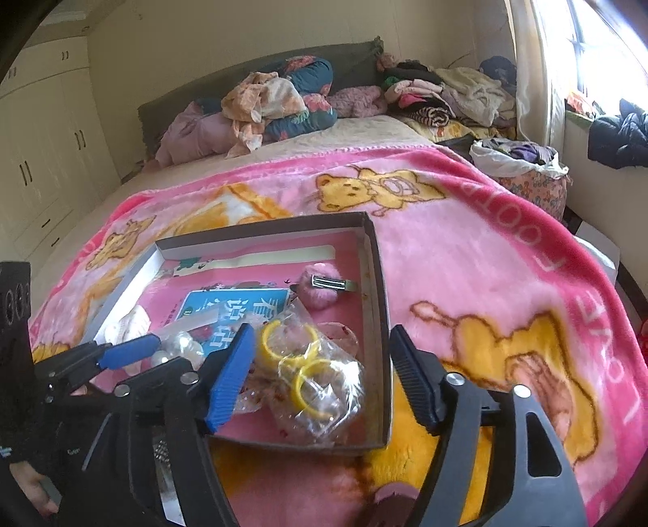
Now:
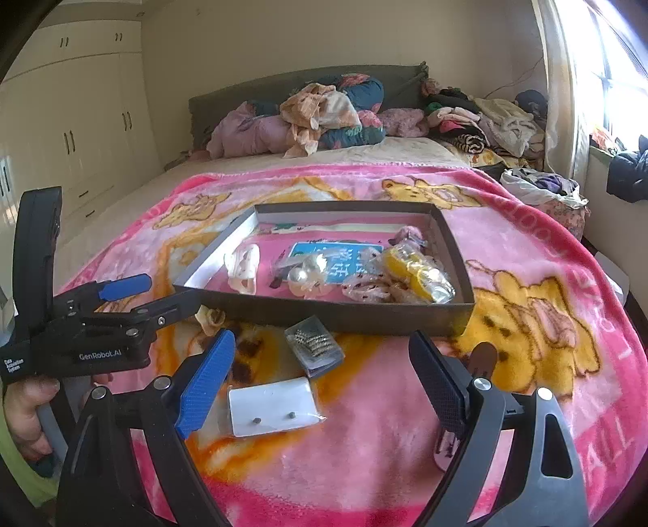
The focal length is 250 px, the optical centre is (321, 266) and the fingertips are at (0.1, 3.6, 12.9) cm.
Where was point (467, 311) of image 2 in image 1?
[372, 451]
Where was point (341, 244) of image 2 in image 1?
[237, 291]
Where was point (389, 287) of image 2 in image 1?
[265, 389]
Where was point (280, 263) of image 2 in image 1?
[166, 328]
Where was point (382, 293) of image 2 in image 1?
[252, 403]
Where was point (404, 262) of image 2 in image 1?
[277, 358]
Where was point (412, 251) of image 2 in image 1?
[300, 325]
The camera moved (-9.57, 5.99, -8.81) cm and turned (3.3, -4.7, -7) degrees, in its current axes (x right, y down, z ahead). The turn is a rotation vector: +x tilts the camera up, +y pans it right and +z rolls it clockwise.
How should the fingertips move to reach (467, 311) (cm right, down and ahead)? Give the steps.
In image 1: (372, 451)
Lens distortion: too large to triangulate
Depth by eye ~ 17.4 cm
Right of the camera ~ 11.7 cm
Down from the camera ~ 3.7 cm
From the fingertips = (right, down, depth) - fingertips = (11.7, 3.7, 17.4) - (0.1, 3.6, 12.9) = (11.6, 0.1, 4.5) cm
Would closing now pinch that exact spot? no
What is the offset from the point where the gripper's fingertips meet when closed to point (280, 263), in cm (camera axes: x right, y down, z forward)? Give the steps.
In image 1: (166, 328)
Lens distortion: too large to triangulate
Depth by eye ~ 31.5 cm
Right of the camera = (x - centre x) * depth / focal length = (280 - 321) * 31.5 / 250 = -5.2 cm
Down from the camera = (y - centre y) * depth / focal length = (263 - 266) * 31.5 / 250 = -0.4 cm
From the fingertips = (right, down, depth) - fingertips = (-5.2, -0.4, 31.5) - (0.1, 3.6, 12.9) = (-5.3, -4.0, 18.6) cm
Would closing now pinch that exact spot? no
